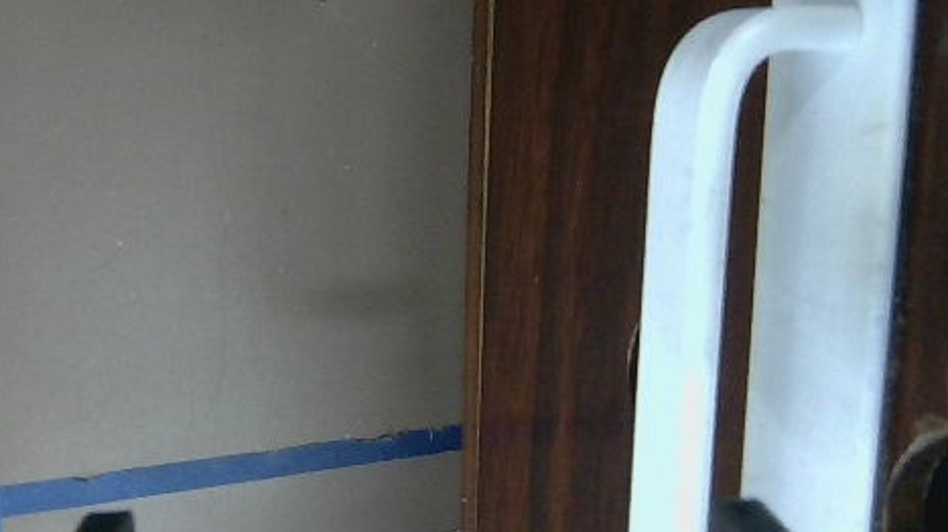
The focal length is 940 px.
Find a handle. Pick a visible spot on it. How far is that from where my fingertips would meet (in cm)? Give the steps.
Where the fingertips would meet: at (418, 523), depth ≈ 16.0 cm
Handle: at (837, 29), depth ≈ 15.3 cm
Forward = object depth − fingertip depth = 15.3 − 16.0 = -0.7 cm
Right of the fingertips ≈ 6.8 cm
Down from the fingertips ≈ -8.3 cm
Distance = √(forward² + right² + down²) = √((-0.7)² + 6.8² + (-8.3)²) = 10.8 cm
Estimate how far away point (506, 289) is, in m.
0.298
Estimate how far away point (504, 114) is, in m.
0.296
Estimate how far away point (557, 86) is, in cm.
26.4
